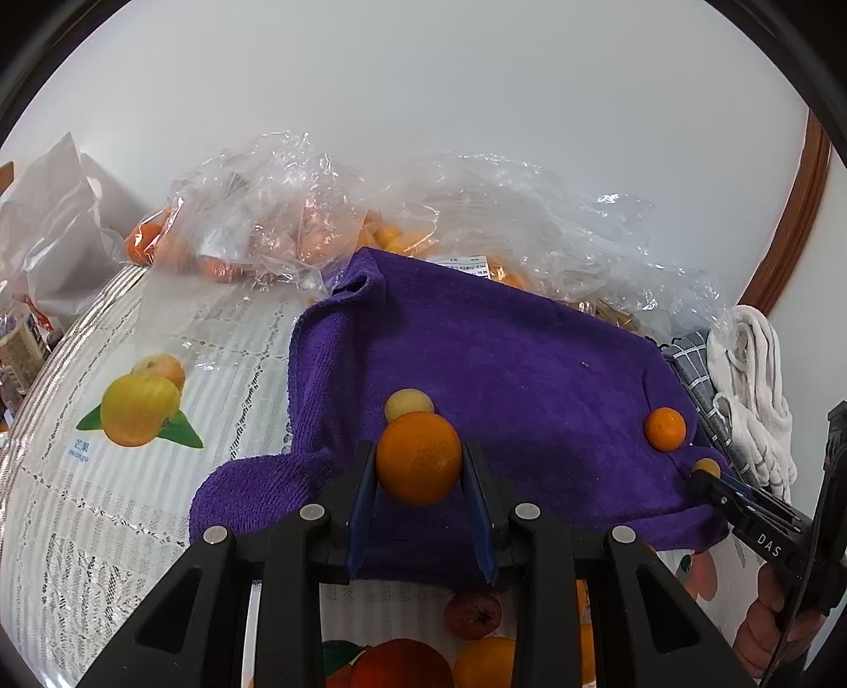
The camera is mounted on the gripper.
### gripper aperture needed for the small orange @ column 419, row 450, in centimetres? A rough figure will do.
3 centimetres

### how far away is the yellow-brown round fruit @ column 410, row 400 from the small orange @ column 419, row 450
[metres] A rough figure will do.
0.06 metres

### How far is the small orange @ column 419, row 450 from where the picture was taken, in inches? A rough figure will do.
4 inches

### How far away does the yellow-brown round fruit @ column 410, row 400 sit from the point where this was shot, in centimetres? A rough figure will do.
16 centimetres

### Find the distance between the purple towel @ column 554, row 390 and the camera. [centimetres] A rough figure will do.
24 centimetres

